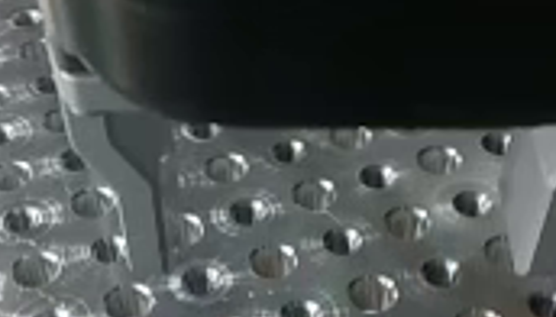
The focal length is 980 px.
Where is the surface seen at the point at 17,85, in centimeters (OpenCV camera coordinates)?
(-6.0, -1.7, 22.7)

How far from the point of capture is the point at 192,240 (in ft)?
0.637

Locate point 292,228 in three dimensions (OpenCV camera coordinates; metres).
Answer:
(0.003, 0.014, 0.193)

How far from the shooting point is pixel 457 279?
18.3 cm

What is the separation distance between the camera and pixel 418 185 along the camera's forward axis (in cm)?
20.1

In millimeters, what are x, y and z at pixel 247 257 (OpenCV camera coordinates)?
(-6, 19, 187)

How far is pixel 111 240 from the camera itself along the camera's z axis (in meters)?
0.191

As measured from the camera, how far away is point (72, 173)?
0.673 feet

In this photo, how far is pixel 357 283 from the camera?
0.599 feet

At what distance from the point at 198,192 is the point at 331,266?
0.109 ft

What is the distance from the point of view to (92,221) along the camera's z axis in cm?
19.5

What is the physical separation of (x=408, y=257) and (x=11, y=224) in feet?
0.259

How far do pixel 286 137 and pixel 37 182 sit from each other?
53 millimetres

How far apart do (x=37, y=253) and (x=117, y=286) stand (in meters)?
0.019

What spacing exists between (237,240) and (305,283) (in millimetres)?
17

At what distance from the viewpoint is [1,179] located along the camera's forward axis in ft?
0.674

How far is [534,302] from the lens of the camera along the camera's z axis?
18.0 centimetres
